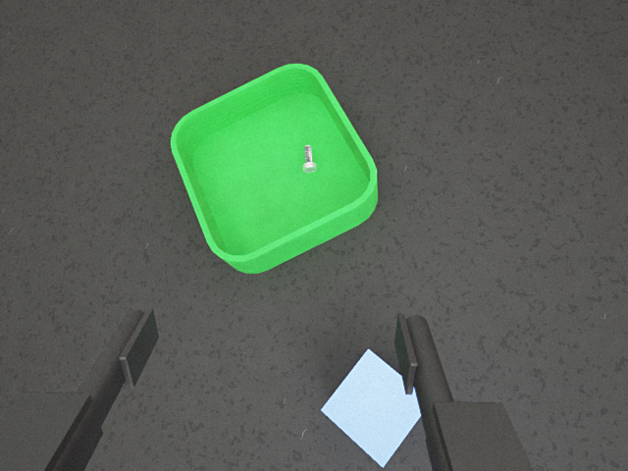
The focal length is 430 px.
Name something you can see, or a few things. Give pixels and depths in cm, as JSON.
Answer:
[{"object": "block", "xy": [374, 407], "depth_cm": 24.3}, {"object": "tray", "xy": [265, 173], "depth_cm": 35.4}, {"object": "bolt", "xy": [309, 161], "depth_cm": 34.1}]

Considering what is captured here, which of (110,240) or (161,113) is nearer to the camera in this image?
(110,240)

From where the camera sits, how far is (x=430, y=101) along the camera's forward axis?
0.354 meters

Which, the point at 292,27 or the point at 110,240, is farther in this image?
the point at 292,27

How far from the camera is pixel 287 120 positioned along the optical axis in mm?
367

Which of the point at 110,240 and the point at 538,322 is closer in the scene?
the point at 538,322

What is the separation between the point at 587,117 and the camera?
327mm

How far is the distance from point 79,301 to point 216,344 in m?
0.125

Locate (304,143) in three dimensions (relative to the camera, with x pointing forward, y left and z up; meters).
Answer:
(0.357, 0.008, 0.077)

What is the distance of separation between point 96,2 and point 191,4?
114 mm

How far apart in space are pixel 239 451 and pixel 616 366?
250mm

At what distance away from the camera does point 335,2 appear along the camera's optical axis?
406mm

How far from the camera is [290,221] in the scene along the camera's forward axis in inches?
13.21

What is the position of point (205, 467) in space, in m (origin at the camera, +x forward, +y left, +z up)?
(0.290, 0.074, -0.158)

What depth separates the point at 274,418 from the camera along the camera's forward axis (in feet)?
0.960

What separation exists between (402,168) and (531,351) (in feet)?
0.523

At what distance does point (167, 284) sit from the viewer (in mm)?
339

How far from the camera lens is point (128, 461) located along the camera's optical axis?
0.299 metres
